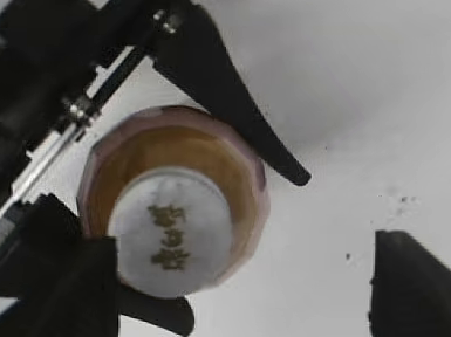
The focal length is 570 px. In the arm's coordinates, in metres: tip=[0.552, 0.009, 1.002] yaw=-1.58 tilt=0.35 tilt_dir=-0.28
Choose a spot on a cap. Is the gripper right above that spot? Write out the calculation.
Cap: at (172, 233)
Spot straight below the gripper: (230, 229)
Offset right in the image ≈ -0.016 m
Offset up in the image ≈ 0.009 m
Image right, in the arm's axes = (cos(yaw), sin(yaw)) = (cos(-1.58), sin(-1.58)) = (-0.009, -1.000)
Image up, in the arm's axes = (-sin(yaw), cos(yaw)) = (1.000, -0.009)
Move = offset right * image right + offset up * image up = -0.016 * (-0.009, -1.000) + 0.009 * (1.000, -0.009) = (0.009, 0.016) m
Goal = tip + move = (0.552, 0.009) + (0.009, 0.016) = (0.561, 0.025) m
Length of the move = sqrt(0.009^2 + 0.016^2) = 0.018 m
Lined up (within 0.02 m)? 0.018 < 0.02, so yes
